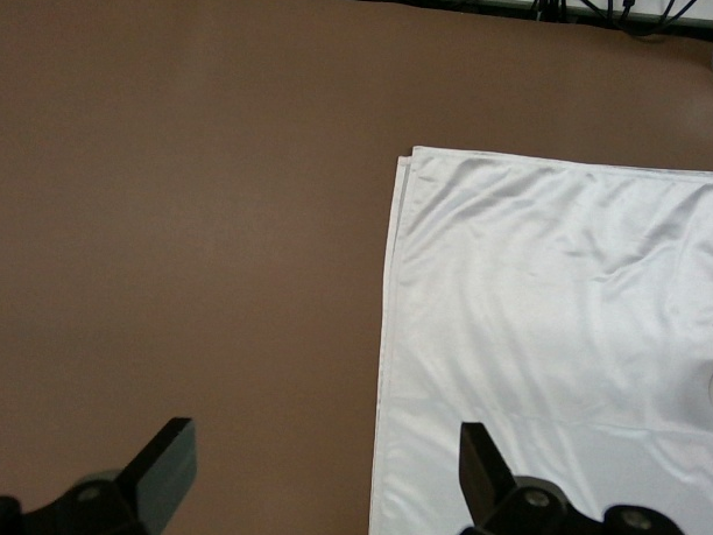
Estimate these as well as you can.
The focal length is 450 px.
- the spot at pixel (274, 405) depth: 0.611 metres
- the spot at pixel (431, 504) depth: 0.605 metres
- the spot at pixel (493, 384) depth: 0.603 metres
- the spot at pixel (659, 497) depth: 0.597 metres
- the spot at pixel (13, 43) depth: 0.622 metres
